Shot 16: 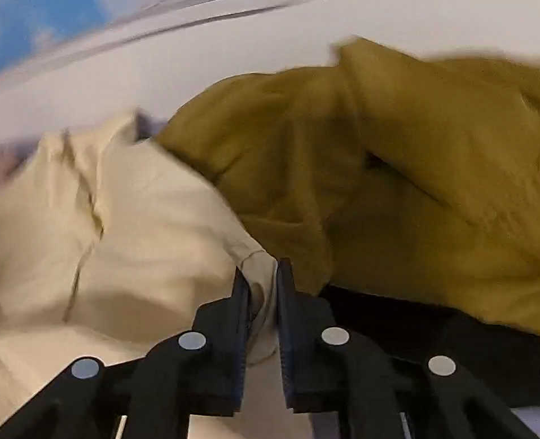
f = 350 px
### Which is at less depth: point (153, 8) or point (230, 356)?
point (230, 356)

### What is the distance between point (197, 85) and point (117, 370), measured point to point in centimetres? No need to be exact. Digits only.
21

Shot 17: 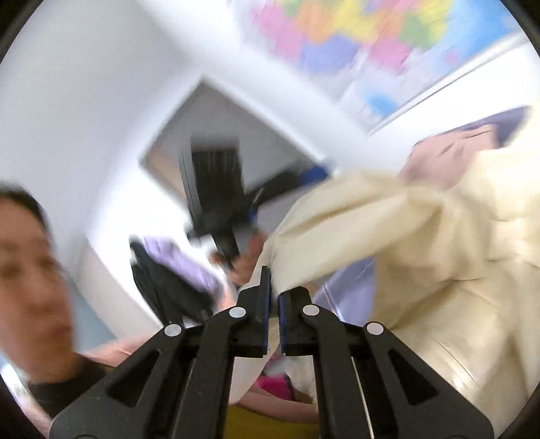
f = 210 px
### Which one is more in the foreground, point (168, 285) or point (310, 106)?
point (310, 106)

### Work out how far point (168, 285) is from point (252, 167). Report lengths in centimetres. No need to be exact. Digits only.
102

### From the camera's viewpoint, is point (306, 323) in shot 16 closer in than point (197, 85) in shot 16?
Yes

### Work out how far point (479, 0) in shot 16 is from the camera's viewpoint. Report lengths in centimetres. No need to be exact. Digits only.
13

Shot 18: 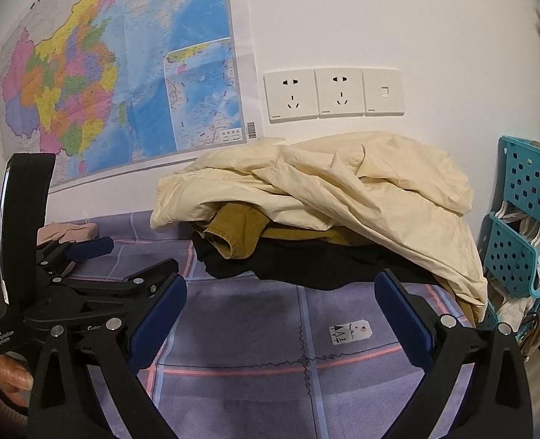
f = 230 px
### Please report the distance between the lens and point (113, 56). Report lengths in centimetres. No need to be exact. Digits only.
30

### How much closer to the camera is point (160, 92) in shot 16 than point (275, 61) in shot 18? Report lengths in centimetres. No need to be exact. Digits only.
9

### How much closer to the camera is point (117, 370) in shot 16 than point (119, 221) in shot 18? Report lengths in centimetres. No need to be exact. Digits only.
35

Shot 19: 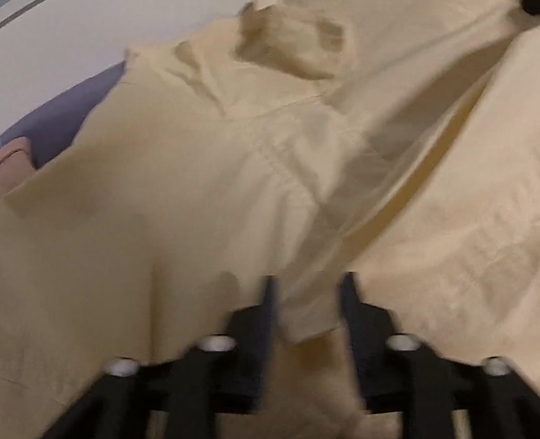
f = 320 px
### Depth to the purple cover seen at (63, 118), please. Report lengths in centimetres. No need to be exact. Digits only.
23

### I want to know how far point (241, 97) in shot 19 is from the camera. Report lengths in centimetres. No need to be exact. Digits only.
21

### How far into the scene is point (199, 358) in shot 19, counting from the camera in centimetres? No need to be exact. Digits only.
7

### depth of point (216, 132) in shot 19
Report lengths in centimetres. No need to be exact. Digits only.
20

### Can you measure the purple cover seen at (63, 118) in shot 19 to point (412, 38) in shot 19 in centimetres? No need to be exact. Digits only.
29

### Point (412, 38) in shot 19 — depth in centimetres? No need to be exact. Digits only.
18

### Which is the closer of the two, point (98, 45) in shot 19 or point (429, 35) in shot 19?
point (429, 35) in shot 19

